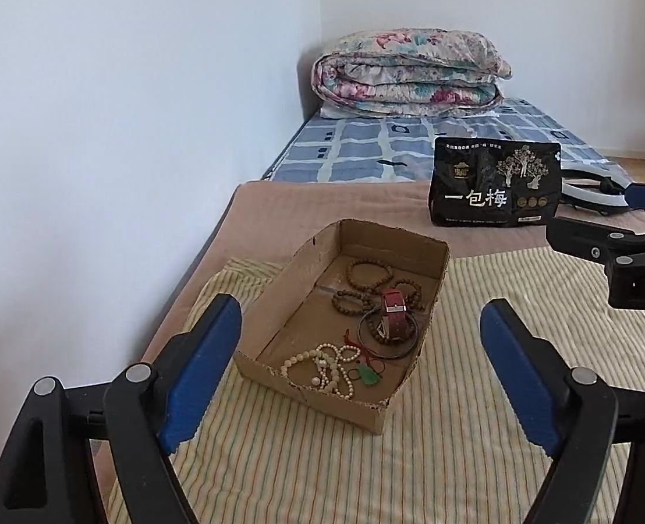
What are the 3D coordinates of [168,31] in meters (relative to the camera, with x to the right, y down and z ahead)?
(-0.239, -0.326, 0.415)

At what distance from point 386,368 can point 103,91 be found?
0.444 meters

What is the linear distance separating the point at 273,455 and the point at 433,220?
458 millimetres

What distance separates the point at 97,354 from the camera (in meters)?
0.353

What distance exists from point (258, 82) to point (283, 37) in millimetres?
282

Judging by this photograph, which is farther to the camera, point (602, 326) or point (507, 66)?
point (507, 66)

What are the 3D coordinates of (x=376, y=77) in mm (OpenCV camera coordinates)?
(187, -654, 1149)

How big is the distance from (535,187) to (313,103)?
109.6cm

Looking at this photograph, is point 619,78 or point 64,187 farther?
point 619,78

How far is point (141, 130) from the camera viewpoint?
410 millimetres

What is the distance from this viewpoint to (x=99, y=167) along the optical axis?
1.131ft

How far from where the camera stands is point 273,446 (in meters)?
0.315

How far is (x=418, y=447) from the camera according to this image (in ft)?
0.982

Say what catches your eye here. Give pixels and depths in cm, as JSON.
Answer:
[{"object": "cardboard tray", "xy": [298, 397], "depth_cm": 32.9}, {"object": "jewelry", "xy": [374, 322], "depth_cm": 42.7}]

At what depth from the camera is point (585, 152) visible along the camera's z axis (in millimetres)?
875

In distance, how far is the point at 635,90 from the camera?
4.236ft

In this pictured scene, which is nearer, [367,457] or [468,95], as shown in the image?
[367,457]

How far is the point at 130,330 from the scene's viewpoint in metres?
0.417
